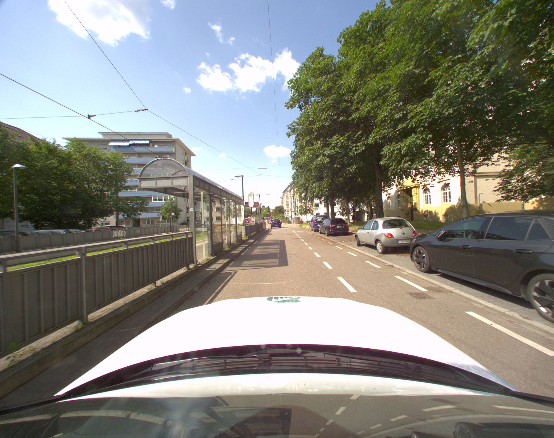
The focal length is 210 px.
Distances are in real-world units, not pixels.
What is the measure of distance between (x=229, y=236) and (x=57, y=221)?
27.6m

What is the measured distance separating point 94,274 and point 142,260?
3.24ft

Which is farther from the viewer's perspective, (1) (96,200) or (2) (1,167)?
(1) (96,200)

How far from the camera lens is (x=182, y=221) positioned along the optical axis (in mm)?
56235

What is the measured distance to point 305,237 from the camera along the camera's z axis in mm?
17215

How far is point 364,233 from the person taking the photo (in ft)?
31.7

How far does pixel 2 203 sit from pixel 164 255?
24844mm

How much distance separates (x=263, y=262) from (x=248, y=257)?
3.80 feet

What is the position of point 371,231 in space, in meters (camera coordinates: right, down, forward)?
(3.95, 0.61, 9.06)

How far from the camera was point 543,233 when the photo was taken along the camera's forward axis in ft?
9.83

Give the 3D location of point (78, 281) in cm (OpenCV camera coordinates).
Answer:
(-249, 77, 255)

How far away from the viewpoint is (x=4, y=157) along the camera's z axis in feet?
60.0

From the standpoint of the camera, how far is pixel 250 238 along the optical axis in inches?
600

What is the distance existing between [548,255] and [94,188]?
121 ft

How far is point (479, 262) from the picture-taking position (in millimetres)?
3898

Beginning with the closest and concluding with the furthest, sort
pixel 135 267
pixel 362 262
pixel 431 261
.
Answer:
pixel 135 267, pixel 431 261, pixel 362 262

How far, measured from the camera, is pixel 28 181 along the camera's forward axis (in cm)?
1989

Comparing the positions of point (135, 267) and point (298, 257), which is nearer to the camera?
point (135, 267)

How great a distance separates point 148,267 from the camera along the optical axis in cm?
386

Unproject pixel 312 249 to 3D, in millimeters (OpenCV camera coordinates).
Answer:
(1533, 1541, 10179)

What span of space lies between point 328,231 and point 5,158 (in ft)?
97.6

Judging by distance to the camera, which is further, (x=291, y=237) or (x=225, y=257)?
(x=291, y=237)

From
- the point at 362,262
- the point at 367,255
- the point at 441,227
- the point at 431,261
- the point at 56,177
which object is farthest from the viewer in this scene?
the point at 56,177
